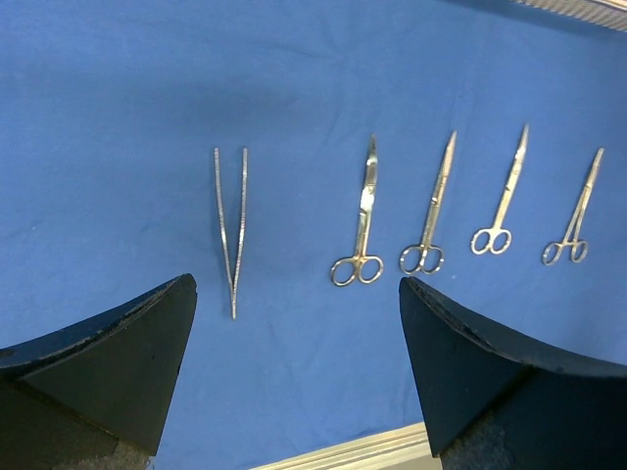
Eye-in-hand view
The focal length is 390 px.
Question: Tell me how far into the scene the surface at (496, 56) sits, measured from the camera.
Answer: roughly 32.6 cm

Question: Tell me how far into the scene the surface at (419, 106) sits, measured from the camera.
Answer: roughly 31.5 cm

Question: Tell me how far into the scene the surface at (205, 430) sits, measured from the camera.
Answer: roughly 34.9 cm

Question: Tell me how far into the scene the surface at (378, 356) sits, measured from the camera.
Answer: roughly 40.3 cm

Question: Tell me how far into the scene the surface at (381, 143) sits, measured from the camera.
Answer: roughly 31.4 cm

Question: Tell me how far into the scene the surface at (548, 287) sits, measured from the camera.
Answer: roughly 47.3 cm

